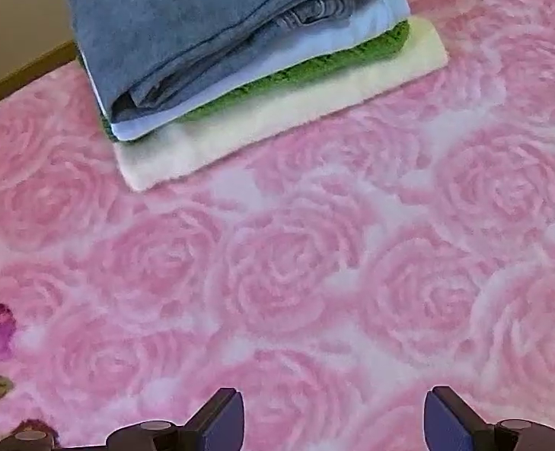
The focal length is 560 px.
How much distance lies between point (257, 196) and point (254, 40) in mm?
146

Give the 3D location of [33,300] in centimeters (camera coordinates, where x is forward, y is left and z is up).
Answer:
(49.4, 23.2, -6.8)

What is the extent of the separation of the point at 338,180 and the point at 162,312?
0.195 m

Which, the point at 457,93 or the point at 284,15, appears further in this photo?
the point at 457,93

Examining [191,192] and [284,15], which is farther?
[191,192]

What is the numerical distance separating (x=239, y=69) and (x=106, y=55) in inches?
4.27

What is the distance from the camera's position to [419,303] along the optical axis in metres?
0.439

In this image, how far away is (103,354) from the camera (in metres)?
0.457

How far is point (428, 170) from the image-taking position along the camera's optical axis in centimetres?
49.7

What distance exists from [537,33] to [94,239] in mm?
513

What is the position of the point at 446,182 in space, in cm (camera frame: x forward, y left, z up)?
(48.8, -15.1, 3.9)

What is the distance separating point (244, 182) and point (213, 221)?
4.7 cm

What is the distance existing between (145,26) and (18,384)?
0.326 m

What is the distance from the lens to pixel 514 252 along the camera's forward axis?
445 millimetres

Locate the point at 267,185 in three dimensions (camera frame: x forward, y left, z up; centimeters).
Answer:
(51.6, 0.9, 3.7)

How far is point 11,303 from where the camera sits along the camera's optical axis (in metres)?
0.496

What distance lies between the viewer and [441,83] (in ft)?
1.777

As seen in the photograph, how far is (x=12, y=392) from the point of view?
45.1cm

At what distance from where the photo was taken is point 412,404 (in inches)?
15.76

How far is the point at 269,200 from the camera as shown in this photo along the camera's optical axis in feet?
1.665
